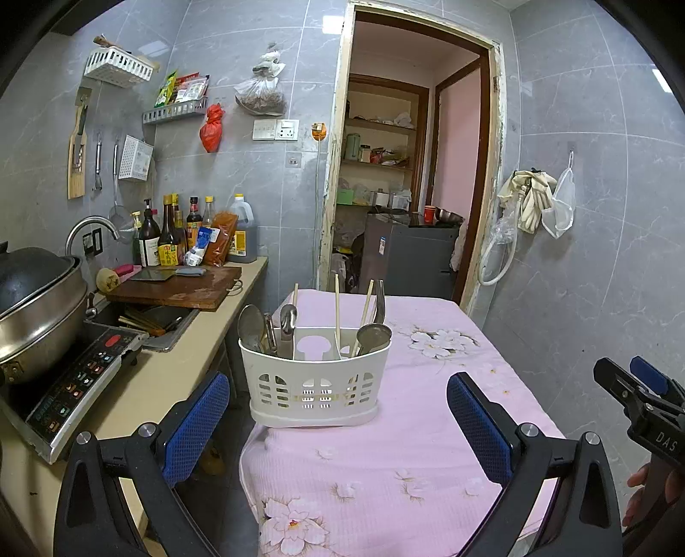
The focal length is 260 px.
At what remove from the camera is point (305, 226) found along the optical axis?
0.986 metres

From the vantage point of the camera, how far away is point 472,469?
0.837 feet

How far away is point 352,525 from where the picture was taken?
193 mm

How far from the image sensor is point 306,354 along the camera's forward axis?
362 mm

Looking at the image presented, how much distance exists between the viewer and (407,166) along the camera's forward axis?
2.085 metres

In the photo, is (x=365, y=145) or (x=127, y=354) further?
(x=365, y=145)

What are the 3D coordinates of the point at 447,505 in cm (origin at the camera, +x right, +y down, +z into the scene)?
(12.1, 22.9, 20.7)

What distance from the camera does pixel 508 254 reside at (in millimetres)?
980

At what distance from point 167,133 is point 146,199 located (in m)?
0.335

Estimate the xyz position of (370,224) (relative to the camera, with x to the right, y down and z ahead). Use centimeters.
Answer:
(21.7, -49.8, 171.0)

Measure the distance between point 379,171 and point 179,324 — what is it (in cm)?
214.1

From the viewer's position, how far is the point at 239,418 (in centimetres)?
111.7

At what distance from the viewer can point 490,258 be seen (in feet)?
3.485

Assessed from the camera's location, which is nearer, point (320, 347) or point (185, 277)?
point (320, 347)

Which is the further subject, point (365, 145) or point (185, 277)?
point (365, 145)

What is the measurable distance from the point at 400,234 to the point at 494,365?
3.355 ft

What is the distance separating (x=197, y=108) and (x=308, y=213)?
0.613 m

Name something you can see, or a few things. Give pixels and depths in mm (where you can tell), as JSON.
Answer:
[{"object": "pink flowered cloth", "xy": [410, 433], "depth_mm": 333}, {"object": "wooden cutting board", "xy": [175, 289], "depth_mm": 604}, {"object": "steel pot", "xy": [34, 317]}, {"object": "induction hob", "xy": [72, 381]}, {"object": "open doorway", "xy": [406, 189], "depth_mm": 2090}, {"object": "white slotted utensil caddy", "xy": [314, 379], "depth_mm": 297}]
